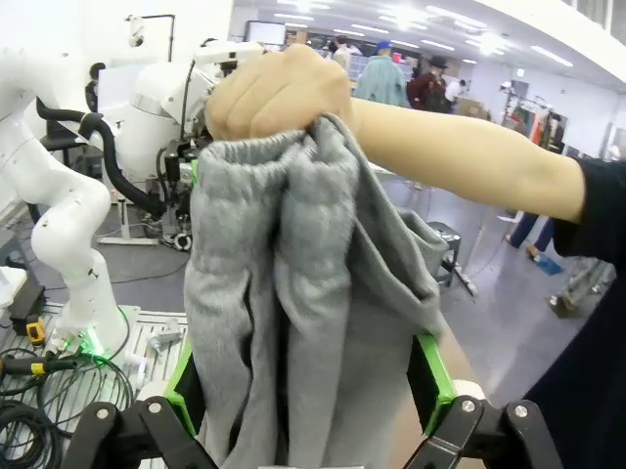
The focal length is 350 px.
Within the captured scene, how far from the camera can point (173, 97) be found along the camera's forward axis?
39.4 centimetres

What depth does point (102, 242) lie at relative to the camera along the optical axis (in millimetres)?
2343

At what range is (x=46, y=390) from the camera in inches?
23.17

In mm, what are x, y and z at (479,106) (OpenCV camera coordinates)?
(2849, -2361, 5329)

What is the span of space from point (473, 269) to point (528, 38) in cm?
400.5

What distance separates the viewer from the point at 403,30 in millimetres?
5187

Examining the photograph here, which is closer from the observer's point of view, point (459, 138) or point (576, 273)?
point (459, 138)

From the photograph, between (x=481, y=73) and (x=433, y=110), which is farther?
(x=481, y=73)

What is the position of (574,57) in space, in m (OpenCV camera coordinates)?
(3.858, -2.773, 3.677)

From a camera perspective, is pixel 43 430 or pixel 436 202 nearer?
pixel 43 430

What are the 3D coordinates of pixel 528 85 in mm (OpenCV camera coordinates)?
(4100, -3036, 5423)

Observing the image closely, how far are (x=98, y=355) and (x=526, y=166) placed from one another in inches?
34.66

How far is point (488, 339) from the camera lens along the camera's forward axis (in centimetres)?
200.6

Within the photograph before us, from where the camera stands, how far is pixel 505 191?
33.8cm

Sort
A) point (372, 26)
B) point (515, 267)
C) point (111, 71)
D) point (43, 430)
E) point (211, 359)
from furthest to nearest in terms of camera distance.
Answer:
point (372, 26) > point (515, 267) > point (111, 71) > point (43, 430) > point (211, 359)

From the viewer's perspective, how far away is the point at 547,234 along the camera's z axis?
110.85 inches

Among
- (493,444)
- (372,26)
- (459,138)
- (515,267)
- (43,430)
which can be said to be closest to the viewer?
(493,444)

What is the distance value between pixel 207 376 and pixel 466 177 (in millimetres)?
317

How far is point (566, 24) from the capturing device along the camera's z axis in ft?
10.260

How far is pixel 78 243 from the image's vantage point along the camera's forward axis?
0.569 metres

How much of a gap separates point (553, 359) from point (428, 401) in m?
2.441

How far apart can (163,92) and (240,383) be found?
1.366ft

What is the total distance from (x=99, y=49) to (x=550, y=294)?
16.553 feet
